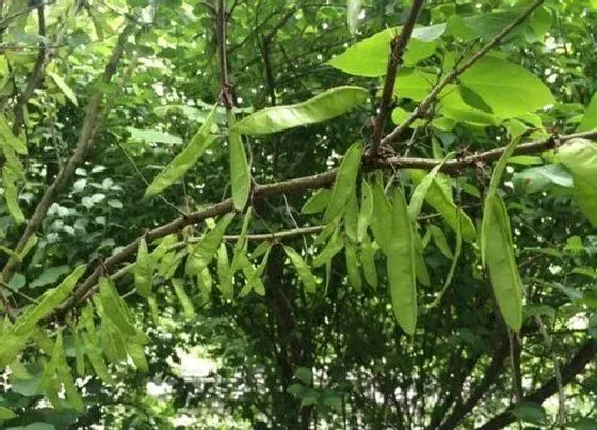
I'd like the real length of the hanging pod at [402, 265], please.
I make the hanging pod at [402, 265] about 0.077 m.
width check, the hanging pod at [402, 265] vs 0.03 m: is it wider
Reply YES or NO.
NO.
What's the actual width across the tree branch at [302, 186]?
About 0.008 m.
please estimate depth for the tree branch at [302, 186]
That's 0.686 m.
